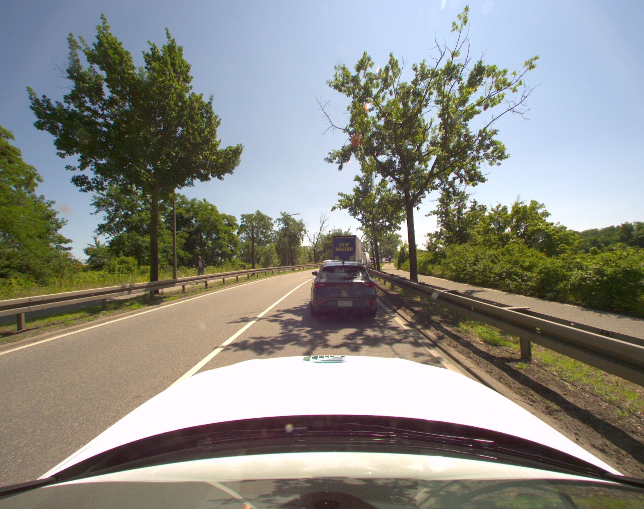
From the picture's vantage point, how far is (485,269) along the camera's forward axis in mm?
11002

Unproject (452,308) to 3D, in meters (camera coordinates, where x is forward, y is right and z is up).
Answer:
(4.86, 2.43, -1.00)

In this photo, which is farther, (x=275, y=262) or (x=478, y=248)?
(x=275, y=262)

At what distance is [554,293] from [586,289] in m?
0.77

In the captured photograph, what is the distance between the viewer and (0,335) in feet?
16.9

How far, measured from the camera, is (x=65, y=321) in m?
6.28

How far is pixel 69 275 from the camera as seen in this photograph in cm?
1870

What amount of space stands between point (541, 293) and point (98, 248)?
45.3 meters

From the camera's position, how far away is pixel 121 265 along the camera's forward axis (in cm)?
2101

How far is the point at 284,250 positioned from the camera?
47.6 metres

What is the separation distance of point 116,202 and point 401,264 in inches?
1197

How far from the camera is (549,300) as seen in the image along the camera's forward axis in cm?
720

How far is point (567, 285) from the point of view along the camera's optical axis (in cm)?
693

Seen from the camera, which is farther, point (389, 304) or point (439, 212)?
point (439, 212)

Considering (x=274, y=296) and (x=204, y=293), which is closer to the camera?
(x=274, y=296)

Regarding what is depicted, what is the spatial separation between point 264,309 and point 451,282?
9179 millimetres

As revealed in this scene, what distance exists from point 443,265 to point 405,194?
6.86 m

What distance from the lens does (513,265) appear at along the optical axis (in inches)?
369

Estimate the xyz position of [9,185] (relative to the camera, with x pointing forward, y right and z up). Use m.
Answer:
(16.02, -19.38, 4.19)

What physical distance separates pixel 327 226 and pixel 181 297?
121 feet

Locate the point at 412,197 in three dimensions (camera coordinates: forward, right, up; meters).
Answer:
(10.96, 3.79, 2.37)

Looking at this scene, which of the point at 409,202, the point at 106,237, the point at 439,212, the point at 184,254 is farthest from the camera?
the point at 184,254

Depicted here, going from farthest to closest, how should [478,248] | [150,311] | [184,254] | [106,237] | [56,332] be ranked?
[184,254]
[106,237]
[478,248]
[150,311]
[56,332]
